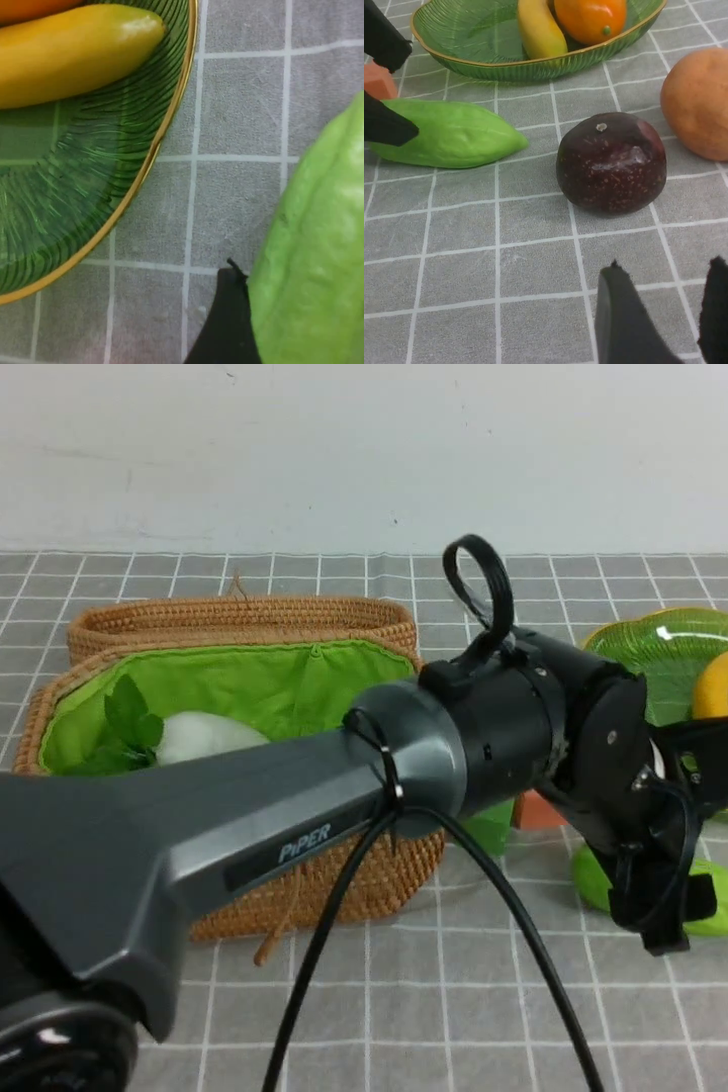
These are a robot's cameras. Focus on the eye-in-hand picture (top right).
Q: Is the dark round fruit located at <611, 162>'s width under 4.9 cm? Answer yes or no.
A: No
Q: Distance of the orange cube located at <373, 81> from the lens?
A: 15.8 in
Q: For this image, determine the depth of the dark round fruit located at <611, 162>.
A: 10.0 in
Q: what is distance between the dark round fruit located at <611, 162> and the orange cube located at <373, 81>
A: 9.3 in
